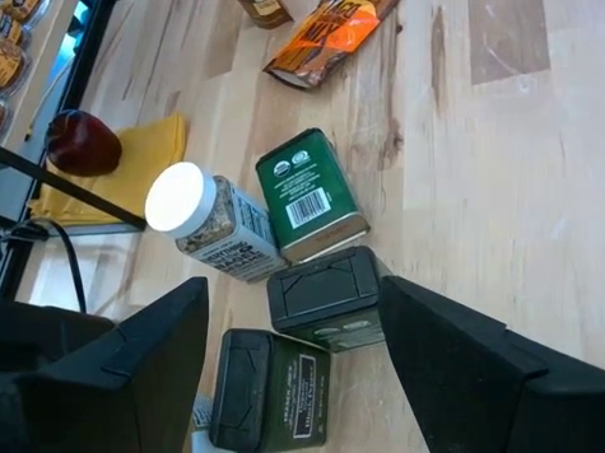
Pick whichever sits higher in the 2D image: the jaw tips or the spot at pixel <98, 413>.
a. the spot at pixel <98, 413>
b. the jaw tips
b
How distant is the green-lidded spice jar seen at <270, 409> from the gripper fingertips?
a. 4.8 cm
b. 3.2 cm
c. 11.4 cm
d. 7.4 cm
c
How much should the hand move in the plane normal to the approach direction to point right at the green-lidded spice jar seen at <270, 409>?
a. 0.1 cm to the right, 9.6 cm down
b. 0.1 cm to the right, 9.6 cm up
a
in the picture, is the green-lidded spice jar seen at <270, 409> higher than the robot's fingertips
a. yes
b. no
b
